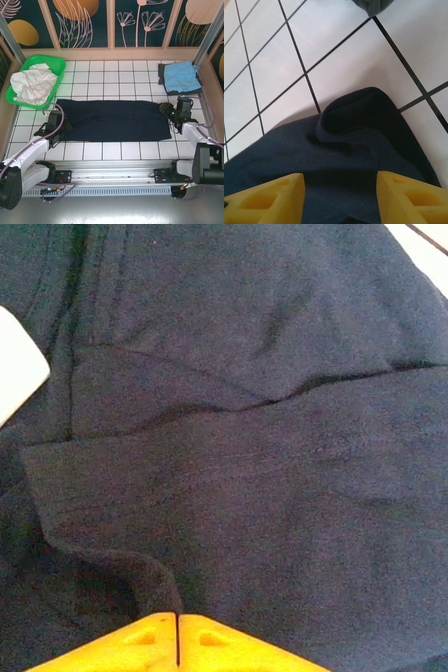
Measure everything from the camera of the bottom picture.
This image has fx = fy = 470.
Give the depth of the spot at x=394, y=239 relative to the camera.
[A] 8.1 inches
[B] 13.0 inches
A
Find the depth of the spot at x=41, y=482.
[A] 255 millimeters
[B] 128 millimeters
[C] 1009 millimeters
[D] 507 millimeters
B
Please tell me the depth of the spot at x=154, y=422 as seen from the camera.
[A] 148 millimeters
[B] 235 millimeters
A
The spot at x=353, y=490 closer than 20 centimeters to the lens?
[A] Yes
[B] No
A
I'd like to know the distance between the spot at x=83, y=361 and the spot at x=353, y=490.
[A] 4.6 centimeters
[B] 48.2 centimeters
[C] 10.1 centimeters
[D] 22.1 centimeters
C
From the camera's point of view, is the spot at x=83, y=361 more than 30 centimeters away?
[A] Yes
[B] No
B
